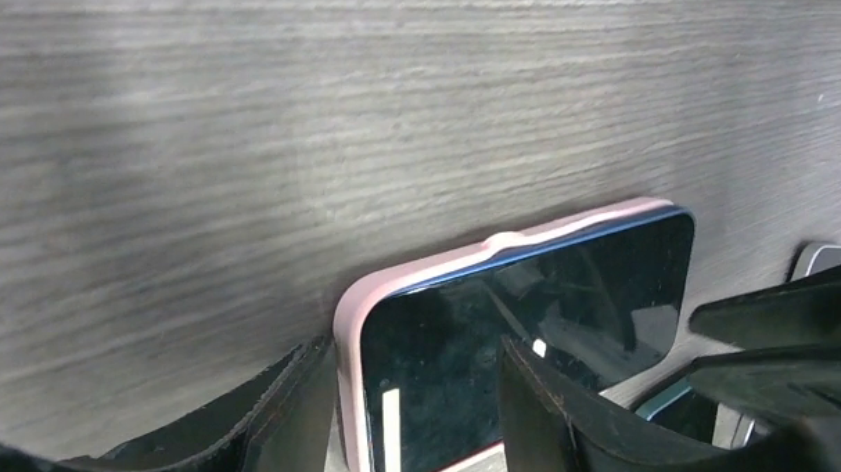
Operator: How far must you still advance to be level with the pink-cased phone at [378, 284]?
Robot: 1.2 cm
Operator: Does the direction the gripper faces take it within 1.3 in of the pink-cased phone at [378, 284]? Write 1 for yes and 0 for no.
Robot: 1
